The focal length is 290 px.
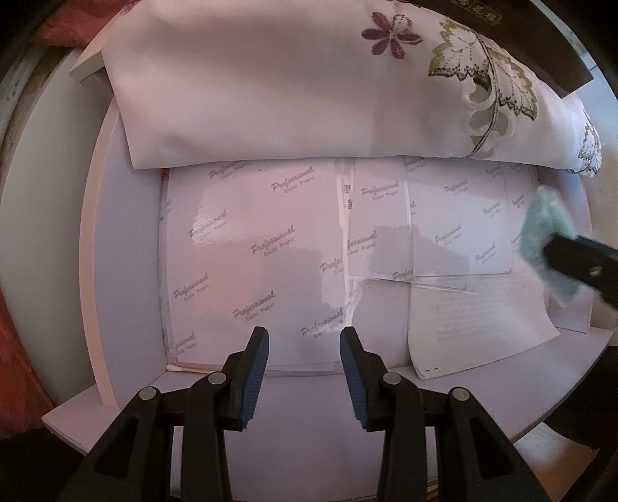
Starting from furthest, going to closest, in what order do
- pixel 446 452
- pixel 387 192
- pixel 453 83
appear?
pixel 387 192, pixel 453 83, pixel 446 452

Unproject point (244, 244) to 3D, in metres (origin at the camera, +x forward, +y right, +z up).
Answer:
(0.228, -0.045, 0.029)

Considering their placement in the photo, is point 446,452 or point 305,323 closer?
point 446,452

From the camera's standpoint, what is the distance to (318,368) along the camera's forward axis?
229 mm

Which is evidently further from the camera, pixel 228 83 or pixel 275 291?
pixel 275 291

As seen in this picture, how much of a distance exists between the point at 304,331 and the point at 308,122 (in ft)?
0.574

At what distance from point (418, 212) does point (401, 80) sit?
0.120 meters

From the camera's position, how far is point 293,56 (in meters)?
0.130

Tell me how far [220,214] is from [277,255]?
0.064 meters

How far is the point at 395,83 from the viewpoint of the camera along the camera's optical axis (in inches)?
5.71

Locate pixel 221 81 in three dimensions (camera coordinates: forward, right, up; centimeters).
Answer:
(14.3, -5.2, 13.7)

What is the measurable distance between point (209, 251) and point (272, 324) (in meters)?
0.086

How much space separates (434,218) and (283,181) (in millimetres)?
144

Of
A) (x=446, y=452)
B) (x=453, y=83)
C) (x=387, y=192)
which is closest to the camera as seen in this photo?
(x=446, y=452)

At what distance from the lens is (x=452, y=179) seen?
8.52 inches

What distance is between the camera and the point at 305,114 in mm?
174

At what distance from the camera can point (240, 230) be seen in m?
0.228

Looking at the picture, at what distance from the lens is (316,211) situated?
0.738 feet

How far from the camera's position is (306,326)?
0.230 meters

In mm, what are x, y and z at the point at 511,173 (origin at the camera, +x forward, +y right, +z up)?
(210, 248, 120)

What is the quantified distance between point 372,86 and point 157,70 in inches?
6.19

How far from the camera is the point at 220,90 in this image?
0.488 feet

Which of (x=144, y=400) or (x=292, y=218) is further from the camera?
(x=292, y=218)
